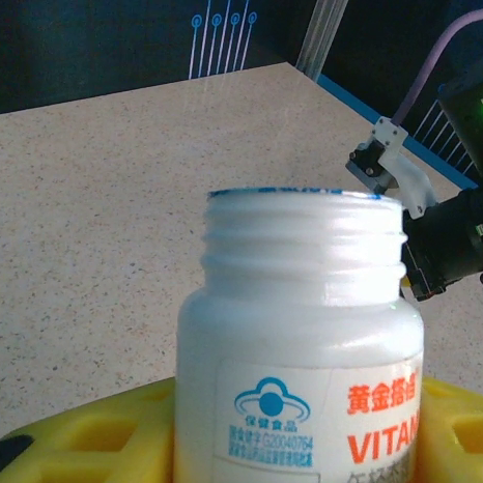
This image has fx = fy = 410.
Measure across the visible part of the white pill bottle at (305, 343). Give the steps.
True size: about 4.2 cm
Edges: (178, 341), (421, 345)
Size in the image = sqrt((421 - 178)^2 + (345 - 341)^2) = 243 px
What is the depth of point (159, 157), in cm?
48.0
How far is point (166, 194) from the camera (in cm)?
44.4
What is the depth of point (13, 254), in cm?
34.2
